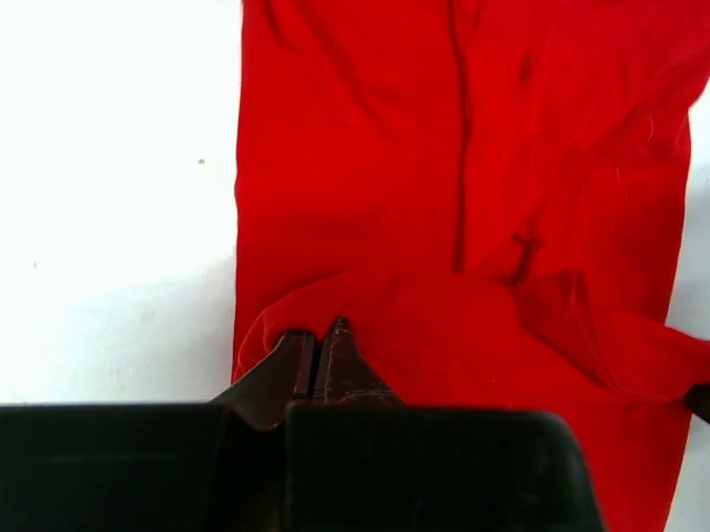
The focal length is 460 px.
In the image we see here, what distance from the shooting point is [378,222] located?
224 mm

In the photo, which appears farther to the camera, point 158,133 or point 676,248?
point 676,248

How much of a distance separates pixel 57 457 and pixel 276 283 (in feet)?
0.606

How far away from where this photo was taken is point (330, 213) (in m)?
0.219

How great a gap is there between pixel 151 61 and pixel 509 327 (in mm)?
206

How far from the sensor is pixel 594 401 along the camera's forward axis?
8.53 inches

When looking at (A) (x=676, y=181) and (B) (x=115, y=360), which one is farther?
(A) (x=676, y=181)

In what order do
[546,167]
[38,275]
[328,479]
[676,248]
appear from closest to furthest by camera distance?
[328,479]
[38,275]
[546,167]
[676,248]

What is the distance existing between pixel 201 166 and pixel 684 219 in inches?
10.61

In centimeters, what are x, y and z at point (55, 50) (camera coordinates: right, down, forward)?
(-13.2, -9.5, 19.8)

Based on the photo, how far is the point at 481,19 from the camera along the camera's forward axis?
0.228 meters

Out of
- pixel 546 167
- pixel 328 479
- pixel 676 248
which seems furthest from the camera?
pixel 676 248

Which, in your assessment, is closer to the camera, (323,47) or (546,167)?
(323,47)

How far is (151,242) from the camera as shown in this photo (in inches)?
8.32

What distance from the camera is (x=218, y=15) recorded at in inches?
8.28

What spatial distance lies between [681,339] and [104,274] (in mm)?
268

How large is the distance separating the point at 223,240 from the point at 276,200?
0.105 feet

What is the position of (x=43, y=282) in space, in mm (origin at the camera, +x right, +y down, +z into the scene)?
(-142, 7, 203)

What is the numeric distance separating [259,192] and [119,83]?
0.079 meters

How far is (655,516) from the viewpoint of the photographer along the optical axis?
10.27 inches

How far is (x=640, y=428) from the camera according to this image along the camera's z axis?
9.99 inches

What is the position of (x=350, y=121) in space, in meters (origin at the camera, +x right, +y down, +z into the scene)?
(-0.002, -0.068, 0.218)

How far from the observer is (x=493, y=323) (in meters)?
0.219
